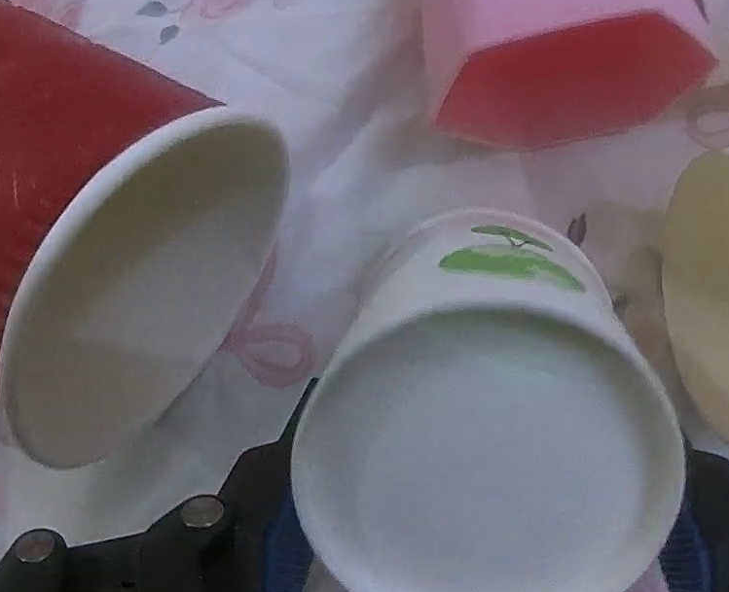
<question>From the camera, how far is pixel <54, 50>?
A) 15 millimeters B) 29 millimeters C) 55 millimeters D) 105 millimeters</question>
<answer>D</answer>
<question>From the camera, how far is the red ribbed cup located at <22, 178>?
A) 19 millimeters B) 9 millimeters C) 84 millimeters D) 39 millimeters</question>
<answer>C</answer>
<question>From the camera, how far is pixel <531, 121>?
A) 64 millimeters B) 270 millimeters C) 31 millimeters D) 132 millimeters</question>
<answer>D</answer>
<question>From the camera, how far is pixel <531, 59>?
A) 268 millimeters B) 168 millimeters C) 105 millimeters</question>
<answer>C</answer>
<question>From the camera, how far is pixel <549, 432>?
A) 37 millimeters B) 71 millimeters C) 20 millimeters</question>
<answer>B</answer>
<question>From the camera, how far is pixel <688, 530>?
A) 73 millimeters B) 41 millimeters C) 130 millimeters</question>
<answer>A</answer>
